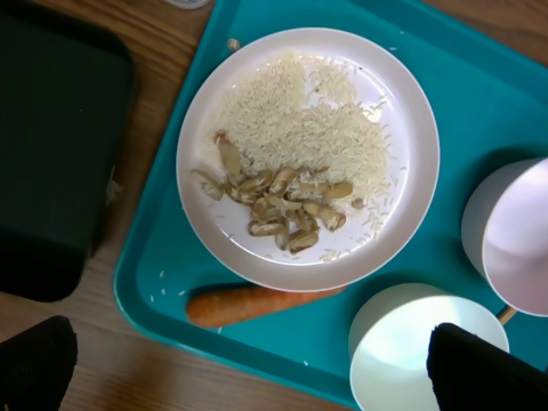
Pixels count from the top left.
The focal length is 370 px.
**depth check: the surface at x=496, y=75 vs the surface at x=0, y=58, which is farther**
the surface at x=496, y=75

**How far from the camera would you say the surface at x=315, y=134 is? Roughly is fine. Say it as you would aloud.**
twenty-seven centimetres

**Distance between the surface at x=299, y=62 and the surface at x=484, y=64 please
Roughly is fine. Say it as you would aloud.**
fourteen centimetres

**What is the depth value of the surface at x=31, y=114? Roughly is fine. Say it as you would aloud.**
twenty-five centimetres

